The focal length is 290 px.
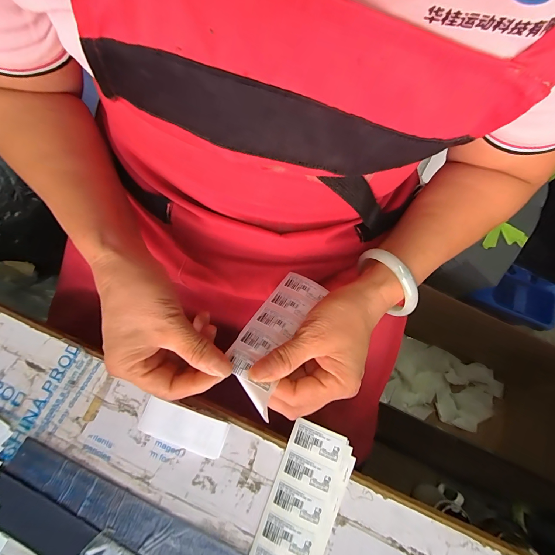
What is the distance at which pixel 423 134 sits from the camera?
19.5 centimetres

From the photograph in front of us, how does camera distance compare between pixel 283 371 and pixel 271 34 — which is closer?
pixel 271 34

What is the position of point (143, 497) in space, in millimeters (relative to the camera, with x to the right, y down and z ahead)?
(-121, 199, 261)

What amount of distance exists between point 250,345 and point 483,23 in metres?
0.245

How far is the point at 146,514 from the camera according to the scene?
0.843 feet

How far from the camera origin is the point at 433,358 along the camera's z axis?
3.282ft

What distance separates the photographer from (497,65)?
0.156 m

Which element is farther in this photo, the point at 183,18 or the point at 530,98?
the point at 530,98

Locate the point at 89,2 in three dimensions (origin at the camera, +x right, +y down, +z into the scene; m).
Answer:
(-0.088, -0.128, 0.134)

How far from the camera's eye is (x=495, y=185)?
0.276 metres

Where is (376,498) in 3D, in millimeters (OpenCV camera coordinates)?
(91, 203, 264)

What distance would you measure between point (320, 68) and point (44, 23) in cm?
19.1

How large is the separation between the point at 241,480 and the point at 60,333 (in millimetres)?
238

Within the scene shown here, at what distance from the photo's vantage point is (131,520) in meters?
0.255

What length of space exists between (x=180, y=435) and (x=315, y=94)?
0.286 m

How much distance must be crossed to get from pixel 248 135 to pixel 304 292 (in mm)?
155

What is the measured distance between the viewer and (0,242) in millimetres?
658

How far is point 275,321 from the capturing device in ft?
0.864

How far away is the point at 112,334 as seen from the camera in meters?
0.208

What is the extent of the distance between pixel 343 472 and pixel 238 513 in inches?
4.00

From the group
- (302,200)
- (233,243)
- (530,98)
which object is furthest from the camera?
(233,243)

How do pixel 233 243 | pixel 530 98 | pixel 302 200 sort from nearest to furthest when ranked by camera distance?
pixel 530 98, pixel 302 200, pixel 233 243
